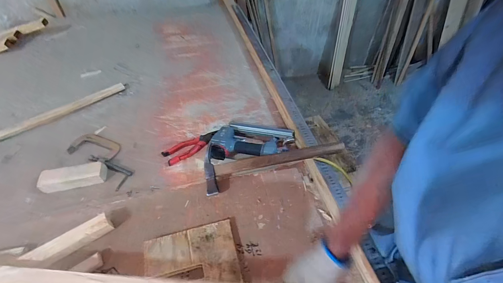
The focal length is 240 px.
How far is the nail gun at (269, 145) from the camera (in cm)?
74.7
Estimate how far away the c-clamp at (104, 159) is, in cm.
73.4
